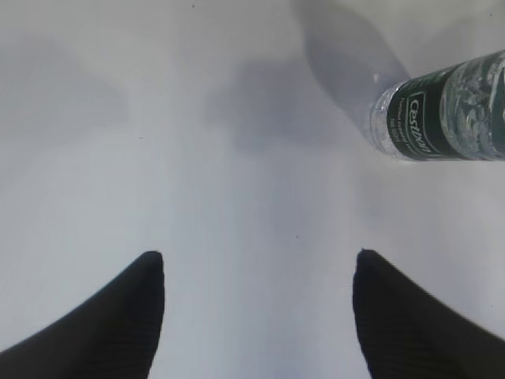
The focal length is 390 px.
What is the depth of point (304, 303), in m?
0.292
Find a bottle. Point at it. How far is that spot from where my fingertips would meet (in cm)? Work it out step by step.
Where the fingertips would meet: at (259, 279), depth ≈ 12.0 cm
Bottle: at (444, 114), depth ≈ 22.1 cm
Forward = object depth - fingertip depth = 22.1 - 12.0 = 10.1 cm
Right of the fingertips ≈ 10.6 cm
Down from the fingertips ≈ -6.7 cm
Total distance = sqrt(forward^2 + right^2 + down^2) = sqrt(10.1^2 + 10.6^2 + (-6.7)^2) = 16.1 cm
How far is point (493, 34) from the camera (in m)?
0.323
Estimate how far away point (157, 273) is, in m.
0.109
